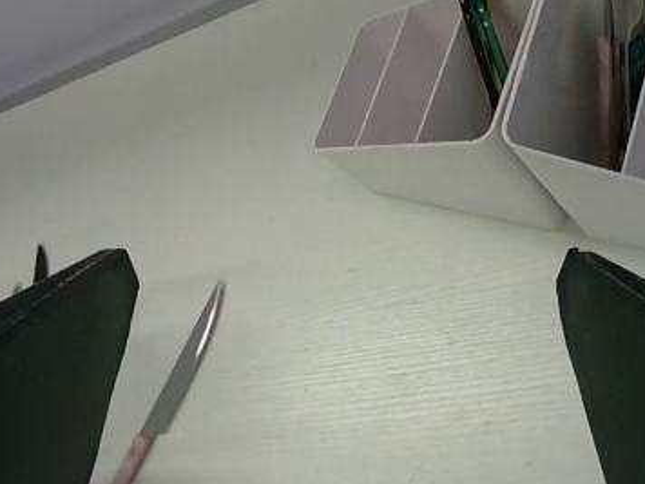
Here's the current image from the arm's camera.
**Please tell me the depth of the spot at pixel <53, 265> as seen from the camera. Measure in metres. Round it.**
0.64 metres

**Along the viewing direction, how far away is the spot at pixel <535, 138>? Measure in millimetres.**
319 millimetres

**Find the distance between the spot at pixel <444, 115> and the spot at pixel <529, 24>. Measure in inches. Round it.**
3 inches

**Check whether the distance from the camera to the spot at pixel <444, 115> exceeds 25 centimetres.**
yes

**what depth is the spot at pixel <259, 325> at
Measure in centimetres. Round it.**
50 centimetres

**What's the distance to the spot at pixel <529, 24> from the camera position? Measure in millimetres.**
309 millimetres

